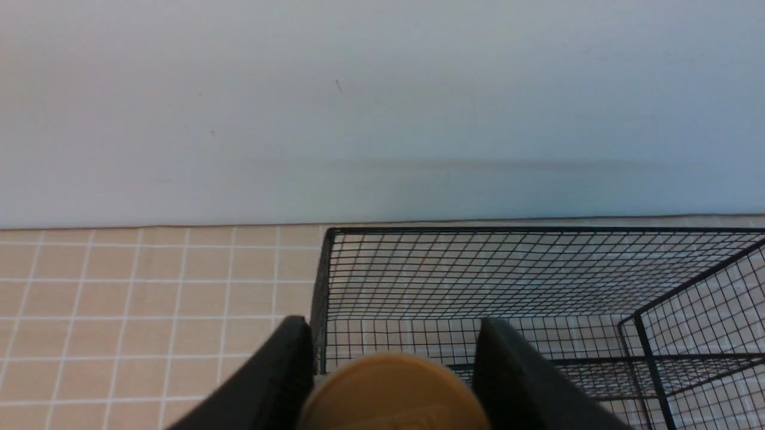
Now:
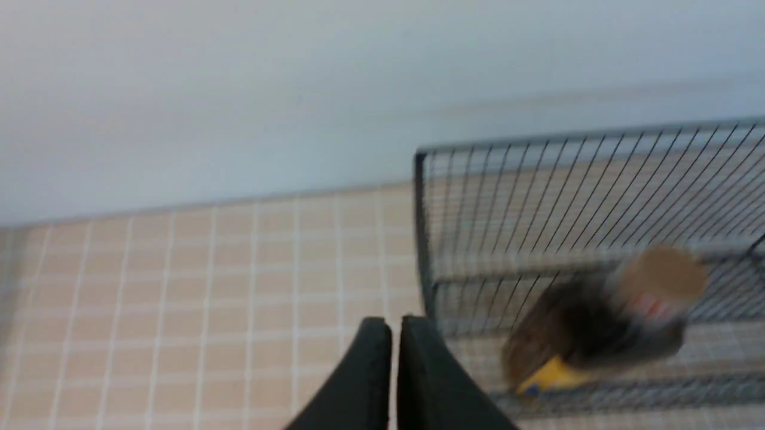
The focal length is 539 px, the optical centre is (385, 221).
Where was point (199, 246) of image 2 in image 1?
[65, 290]
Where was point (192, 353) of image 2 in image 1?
[43, 414]
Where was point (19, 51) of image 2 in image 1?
out of view
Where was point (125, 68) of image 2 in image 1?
[3, 100]
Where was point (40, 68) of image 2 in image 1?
out of view
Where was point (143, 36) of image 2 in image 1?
[31, 71]
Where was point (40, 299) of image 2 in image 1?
out of view
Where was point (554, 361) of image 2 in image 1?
out of view
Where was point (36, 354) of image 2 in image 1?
out of view
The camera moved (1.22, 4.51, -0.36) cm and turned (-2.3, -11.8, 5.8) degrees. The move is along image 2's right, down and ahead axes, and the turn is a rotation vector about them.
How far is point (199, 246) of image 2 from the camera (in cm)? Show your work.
Match in image 1: (65, 290)
Lens distortion: small
With the camera's turn undone = (65, 290) rotated by (2.3, 11.8, -5.8) degrees = (208, 287)
Shift in y = 287 - 246 = 41 px
Pixels from centre = 287 - 221 = 66 px
Depth = (focal length × move down - pixels from centre × move ahead) / shift = (539 × 4.51 - 66 × (-0.36)) / 41 = (2430.89 - (-23.76)) / 41 = 2454.65 / 41 = 59.9 cm
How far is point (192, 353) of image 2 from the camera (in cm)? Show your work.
Match in image 1: (43, 414)
Lens distortion: small
With the camera's turn undone = (43, 414) rotated by (2.3, 11.8, -5.8) degrees = (203, 398)
Shift in y = 398 - 353 = 45 px
Pixels from centre = 398 - 221 = 177 px
Depth = (focal length × move down - pixels from centre × move ahead) / shift = (539 × 4.51 - 177 × (-0.36)) / 45 = (2430.89 - (-63.72)) / 45 = 2494.61 / 45 = 55.4 cm
